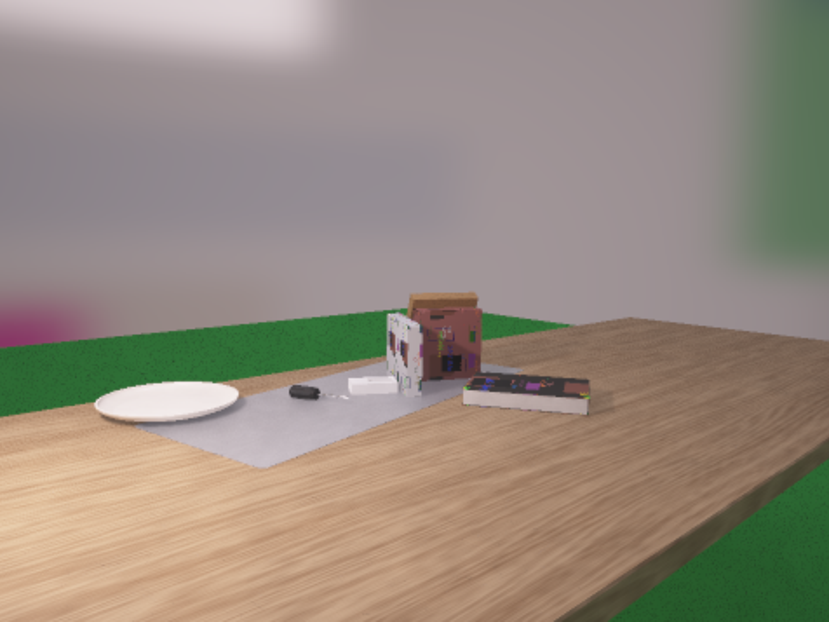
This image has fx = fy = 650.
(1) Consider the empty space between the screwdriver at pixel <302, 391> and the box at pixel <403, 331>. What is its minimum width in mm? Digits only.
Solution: 95
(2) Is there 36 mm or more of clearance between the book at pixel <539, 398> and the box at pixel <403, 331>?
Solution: yes
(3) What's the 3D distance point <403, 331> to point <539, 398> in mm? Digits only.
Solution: 235
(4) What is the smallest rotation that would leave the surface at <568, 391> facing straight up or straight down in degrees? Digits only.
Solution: 2
